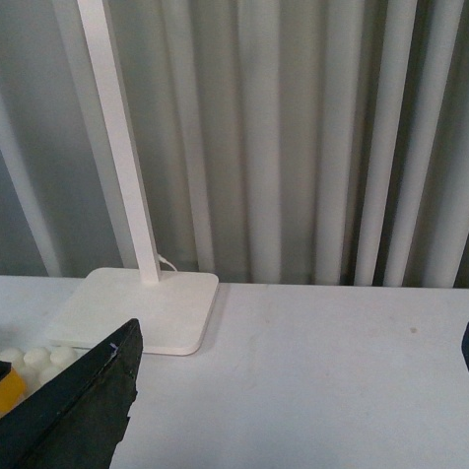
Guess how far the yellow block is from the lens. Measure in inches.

Maybe 14.8 inches.

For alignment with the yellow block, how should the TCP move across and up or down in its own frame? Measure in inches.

About 10.2 inches to the left and 9.9 inches down.

